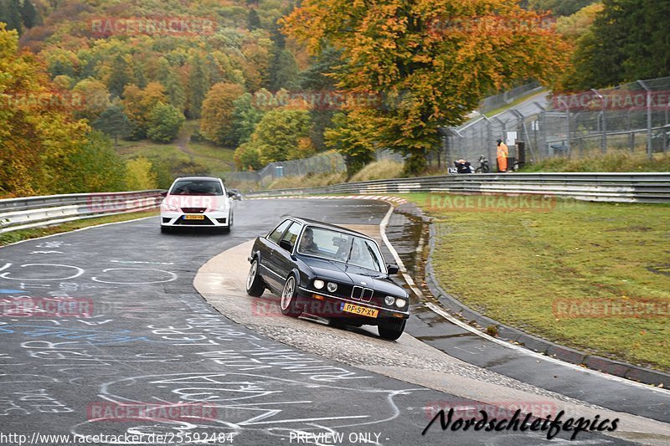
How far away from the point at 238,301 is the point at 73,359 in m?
5.02

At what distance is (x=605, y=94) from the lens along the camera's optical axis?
28.9m

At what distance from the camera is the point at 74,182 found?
4794 centimetres

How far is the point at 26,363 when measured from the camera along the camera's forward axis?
7781 millimetres

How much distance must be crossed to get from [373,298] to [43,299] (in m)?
5.16

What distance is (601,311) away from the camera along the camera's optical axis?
42.4 feet

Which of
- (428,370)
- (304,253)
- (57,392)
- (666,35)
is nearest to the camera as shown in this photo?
(57,392)

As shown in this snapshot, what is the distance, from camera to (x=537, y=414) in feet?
24.3

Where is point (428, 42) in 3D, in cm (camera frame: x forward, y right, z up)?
(4166, 515, 998)

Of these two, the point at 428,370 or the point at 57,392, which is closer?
the point at 57,392

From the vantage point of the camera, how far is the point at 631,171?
89.4 ft

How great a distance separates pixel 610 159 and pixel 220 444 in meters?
26.4

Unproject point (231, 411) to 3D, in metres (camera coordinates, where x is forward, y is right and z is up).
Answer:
(6.52, -0.89, -1.63)

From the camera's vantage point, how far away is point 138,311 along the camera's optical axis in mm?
11359

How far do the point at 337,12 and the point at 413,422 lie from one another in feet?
132

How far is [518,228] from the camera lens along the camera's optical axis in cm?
2264

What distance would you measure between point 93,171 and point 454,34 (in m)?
24.1

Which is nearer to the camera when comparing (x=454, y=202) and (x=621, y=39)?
(x=454, y=202)

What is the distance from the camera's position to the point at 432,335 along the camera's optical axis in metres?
12.5

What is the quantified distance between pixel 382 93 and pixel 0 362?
39.5 m

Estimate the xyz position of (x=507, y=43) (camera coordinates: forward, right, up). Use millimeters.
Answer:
(41406, 9487, 9832)

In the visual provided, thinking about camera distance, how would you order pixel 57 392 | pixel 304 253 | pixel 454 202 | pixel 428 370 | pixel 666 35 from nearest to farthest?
pixel 57 392
pixel 428 370
pixel 304 253
pixel 454 202
pixel 666 35

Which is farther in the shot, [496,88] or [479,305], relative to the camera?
[496,88]
